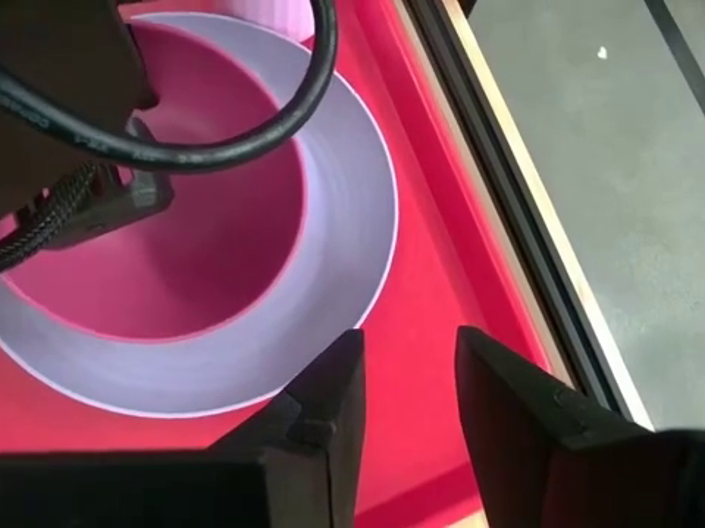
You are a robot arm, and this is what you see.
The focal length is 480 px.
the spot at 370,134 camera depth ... 31.3cm
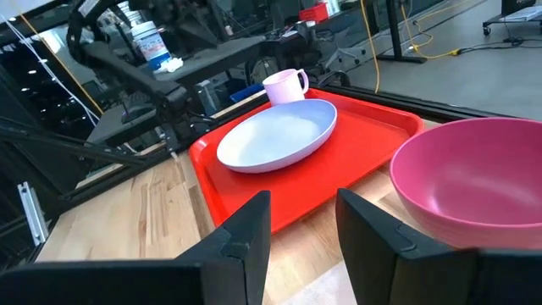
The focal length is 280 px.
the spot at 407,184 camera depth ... 28.8cm
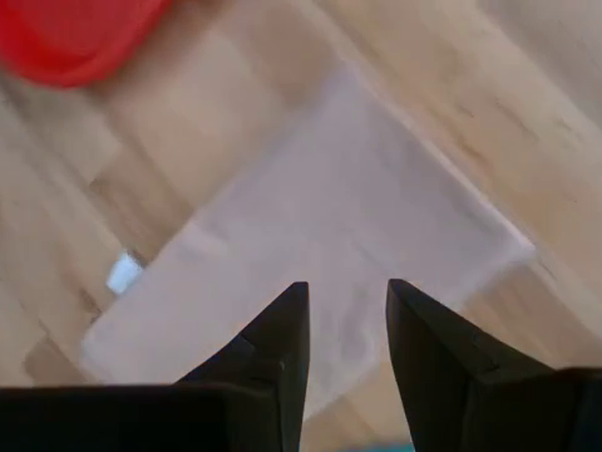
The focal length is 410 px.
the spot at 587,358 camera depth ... 18.4cm
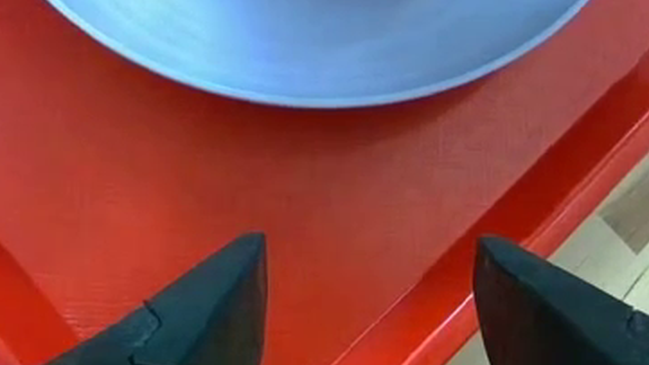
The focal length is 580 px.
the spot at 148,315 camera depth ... 7.3cm
